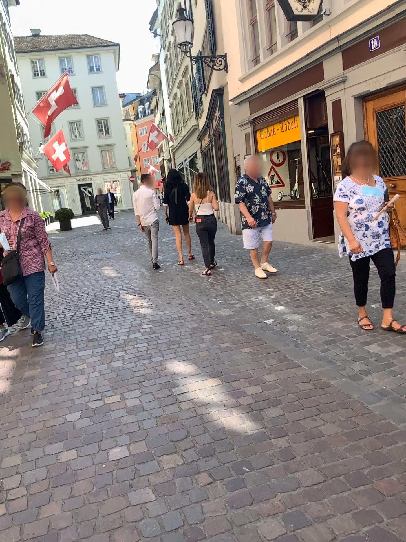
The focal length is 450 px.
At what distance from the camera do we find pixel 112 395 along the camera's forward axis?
305 centimetres

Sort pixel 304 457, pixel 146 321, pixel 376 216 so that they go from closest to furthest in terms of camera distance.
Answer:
pixel 304 457 < pixel 376 216 < pixel 146 321

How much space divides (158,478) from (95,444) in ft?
1.67

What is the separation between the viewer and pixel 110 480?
215 cm

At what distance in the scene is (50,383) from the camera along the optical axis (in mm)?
3363

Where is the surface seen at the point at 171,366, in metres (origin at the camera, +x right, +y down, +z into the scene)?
(-0.25, 0.74, 3.49)

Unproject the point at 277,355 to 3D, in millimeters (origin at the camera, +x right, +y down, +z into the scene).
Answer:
(571, 673, 3537)

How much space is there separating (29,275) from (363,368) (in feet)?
10.2

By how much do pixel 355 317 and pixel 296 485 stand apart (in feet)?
8.22

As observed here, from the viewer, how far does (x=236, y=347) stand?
3.81 m

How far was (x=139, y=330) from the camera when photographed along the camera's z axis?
14.8ft

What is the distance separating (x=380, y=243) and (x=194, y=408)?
2.04 metres

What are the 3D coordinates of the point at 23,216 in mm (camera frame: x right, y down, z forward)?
(-1711, -506, 4293)

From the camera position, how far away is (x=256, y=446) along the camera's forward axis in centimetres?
232

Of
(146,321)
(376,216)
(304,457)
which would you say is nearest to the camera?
(304,457)

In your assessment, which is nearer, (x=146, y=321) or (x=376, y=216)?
(x=376, y=216)

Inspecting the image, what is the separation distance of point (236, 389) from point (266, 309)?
194 centimetres

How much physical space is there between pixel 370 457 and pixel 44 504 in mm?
1522

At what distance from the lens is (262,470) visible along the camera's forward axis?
6.96 ft

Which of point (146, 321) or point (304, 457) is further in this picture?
point (146, 321)

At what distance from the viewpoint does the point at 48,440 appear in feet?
8.40

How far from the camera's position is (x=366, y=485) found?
6.44ft
